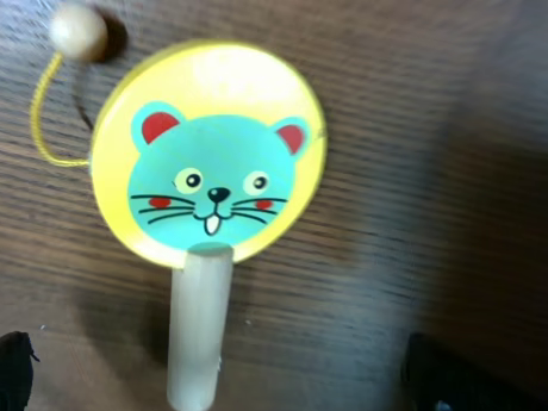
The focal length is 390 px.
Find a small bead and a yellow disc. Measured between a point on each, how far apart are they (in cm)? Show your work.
Small bead: pixel (78, 27), depth ≈ 7.8 cm
Yellow disc: pixel (207, 153), depth ≈ 7.8 cm
Gap across the image ≈ 3.7 cm
Depth gap = 7.8 − 7.8 = 0.0 cm
Straight-line distance = √(gap across the image² + depth gap²) = √(3.7² + 0.0²) = 3.7 cm
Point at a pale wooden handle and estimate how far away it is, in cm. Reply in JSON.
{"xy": [201, 280], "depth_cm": 9.2}
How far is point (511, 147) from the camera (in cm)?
9.7
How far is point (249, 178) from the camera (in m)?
0.08
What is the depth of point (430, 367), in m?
0.08
